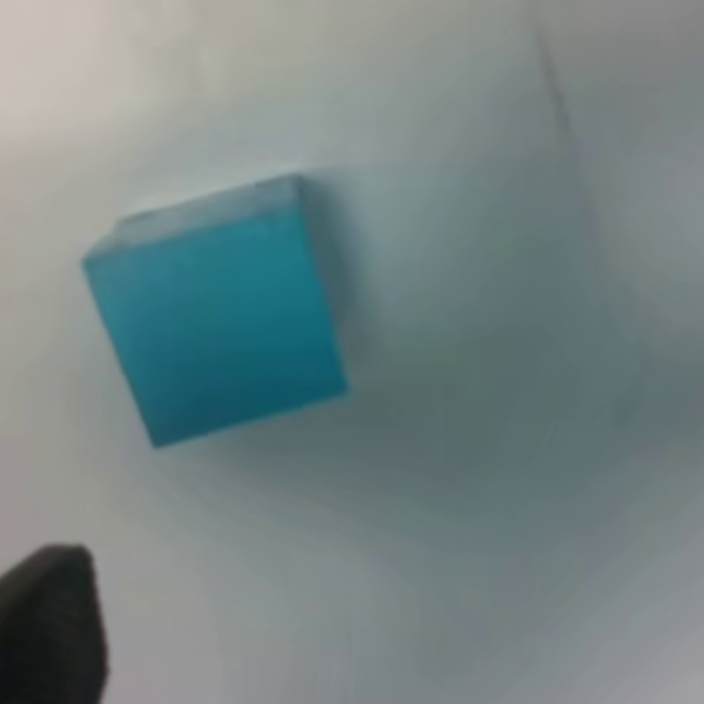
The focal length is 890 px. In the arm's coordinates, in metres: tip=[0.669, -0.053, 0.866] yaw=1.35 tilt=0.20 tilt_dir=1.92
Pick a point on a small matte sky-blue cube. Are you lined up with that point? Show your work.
Small matte sky-blue cube: at (209, 292)
Where the gripper would land: (332, 379)
Gap right in the image ≈ -0.026 m
Gap up in the image ≈ 0.026 m
Image right, in the arm's axes = (cos(yaw), sin(yaw)) = (cos(1.35), sin(1.35)) = (0.219, 0.976)
Image up, in the arm's axes = (-sin(yaw), cos(yaw)) = (-0.976, 0.219)
Move = gap right × image right + gap up × image up = -0.026 × (0.219, 0.976) + 0.026 × (-0.976, 0.219) = (-0.031, -0.020) m
Goal = tip + move = (0.669, -0.053) + (-0.031, -0.020) = (0.638, -0.073) m
Length of the move = √((-0.031)² + (-0.020)²) = 0.037 m
Lined up (within 0.02 m)? 0.037 ≥ 0.02, so no
